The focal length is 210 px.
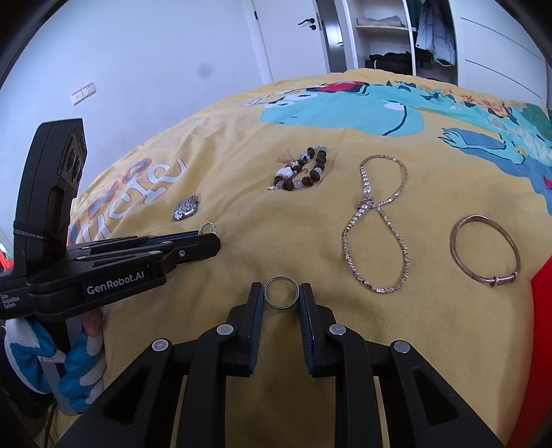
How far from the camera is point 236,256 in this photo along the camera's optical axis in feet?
0.490

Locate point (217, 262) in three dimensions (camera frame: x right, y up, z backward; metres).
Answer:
(-0.047, -0.020, -0.150)

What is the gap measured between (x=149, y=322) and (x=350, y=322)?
0.132m

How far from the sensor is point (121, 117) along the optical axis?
0.979 meters

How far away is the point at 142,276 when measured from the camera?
93 mm

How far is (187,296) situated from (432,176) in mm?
236

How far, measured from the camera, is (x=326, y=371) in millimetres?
64

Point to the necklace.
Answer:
(378, 227)

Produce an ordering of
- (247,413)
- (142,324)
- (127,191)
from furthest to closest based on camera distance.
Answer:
(127,191) > (142,324) > (247,413)

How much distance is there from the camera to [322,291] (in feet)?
0.389

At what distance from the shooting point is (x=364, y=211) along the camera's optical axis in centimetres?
15.3

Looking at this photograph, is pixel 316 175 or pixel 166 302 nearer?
pixel 166 302

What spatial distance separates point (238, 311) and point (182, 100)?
1.814 metres

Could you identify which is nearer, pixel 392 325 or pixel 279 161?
pixel 392 325

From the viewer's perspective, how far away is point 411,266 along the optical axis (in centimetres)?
11.5

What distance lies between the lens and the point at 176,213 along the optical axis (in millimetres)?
211

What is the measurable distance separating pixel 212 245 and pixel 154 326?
7.5cm

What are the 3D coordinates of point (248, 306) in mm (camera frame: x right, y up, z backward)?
(-15, -34, -95)
